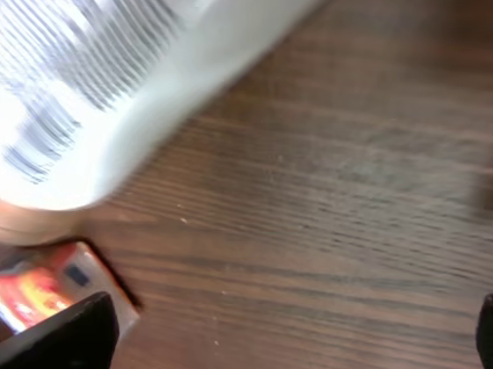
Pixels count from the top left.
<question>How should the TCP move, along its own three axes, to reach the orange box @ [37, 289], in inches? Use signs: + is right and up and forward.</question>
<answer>(-4.7, -1.9, 2.5)</answer>
